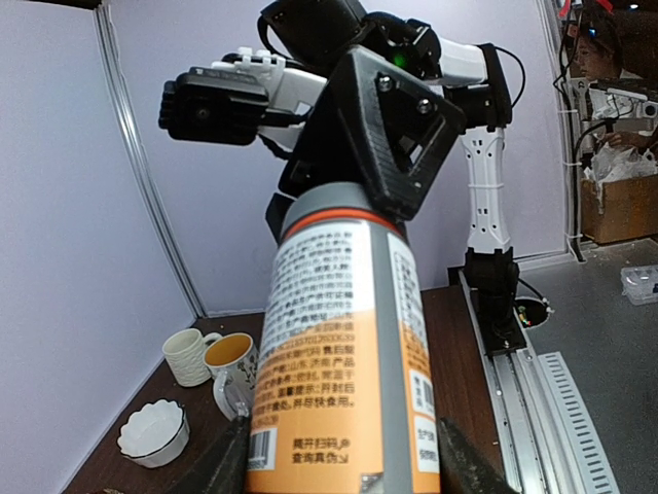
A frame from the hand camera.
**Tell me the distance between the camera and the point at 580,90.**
about 53.6 cm

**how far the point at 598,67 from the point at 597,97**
about 7.3 cm

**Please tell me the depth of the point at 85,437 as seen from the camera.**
about 50.0 cm

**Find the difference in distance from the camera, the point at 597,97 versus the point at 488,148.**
about 7.6 cm

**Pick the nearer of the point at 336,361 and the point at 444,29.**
the point at 336,361

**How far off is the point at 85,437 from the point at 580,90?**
about 122.5 cm

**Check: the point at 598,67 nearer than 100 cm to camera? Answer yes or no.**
yes

